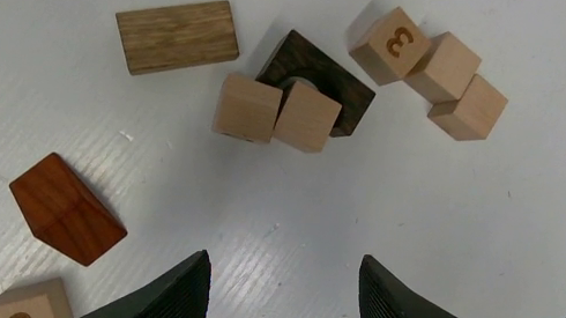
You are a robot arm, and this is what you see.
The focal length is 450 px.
Operator: If a cloth were dragged sideways across the view toward the left, which would be the final one it met, the numbered cube seen at <28, 311> or the pale block seen at <441, 78>?
Robot: the numbered cube
Operator: Nudge the dark brown block seen at <297, 59> a little rightward in the picture: are the pale block seen at <441, 78> and the dark brown block seen at <297, 59> then closer together or further apart?
Robot: closer together
Operator: To come at the numbered cube seen at <28, 311> from its side facing the gripper, should you approach it from its left or right, in the camera's view?
Robot: right
